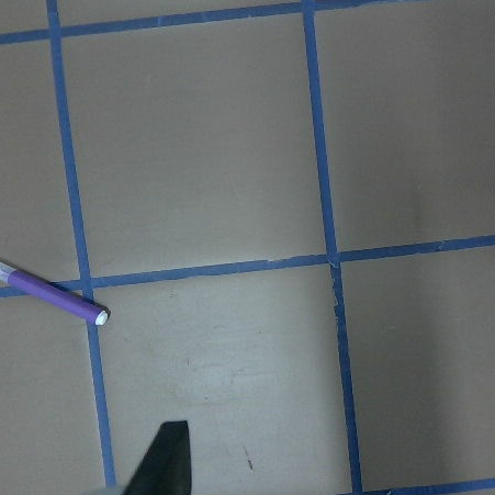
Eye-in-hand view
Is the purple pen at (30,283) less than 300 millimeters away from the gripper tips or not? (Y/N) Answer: N
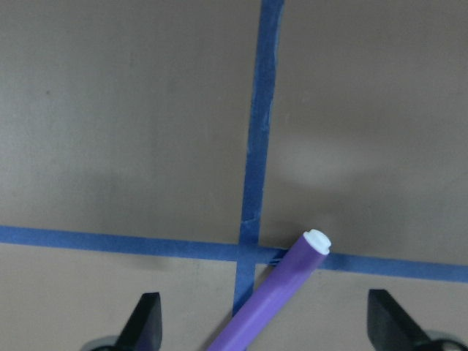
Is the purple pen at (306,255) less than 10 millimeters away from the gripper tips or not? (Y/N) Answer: N
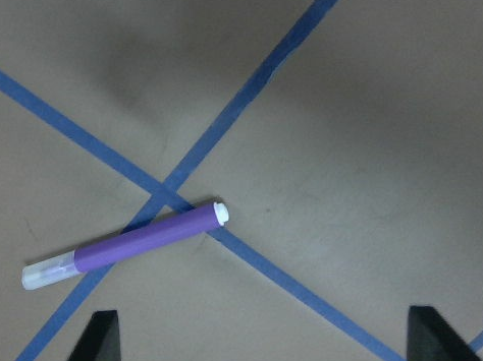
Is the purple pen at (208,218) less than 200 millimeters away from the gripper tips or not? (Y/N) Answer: Y
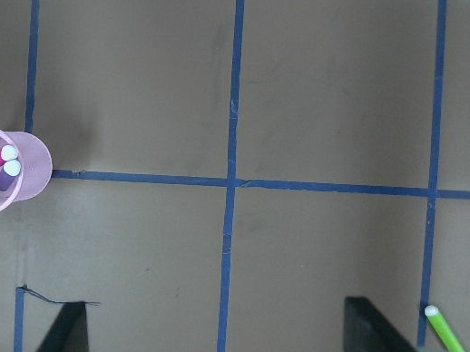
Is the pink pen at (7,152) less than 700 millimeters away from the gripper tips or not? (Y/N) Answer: Y
